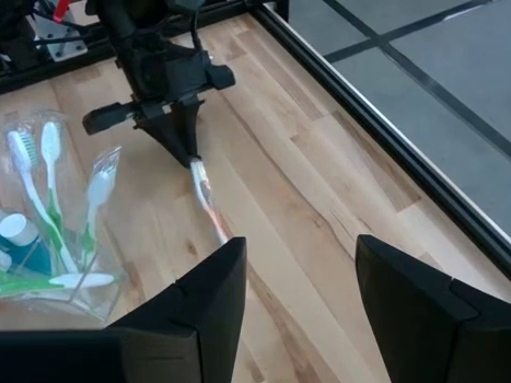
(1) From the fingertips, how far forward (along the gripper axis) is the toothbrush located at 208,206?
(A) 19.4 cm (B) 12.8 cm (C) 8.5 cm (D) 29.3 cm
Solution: D
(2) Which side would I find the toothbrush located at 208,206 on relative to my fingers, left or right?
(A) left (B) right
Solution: A
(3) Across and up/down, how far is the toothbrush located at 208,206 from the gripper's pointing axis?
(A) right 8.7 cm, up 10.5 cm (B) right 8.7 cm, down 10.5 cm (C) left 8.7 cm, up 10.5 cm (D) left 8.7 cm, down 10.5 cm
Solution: D
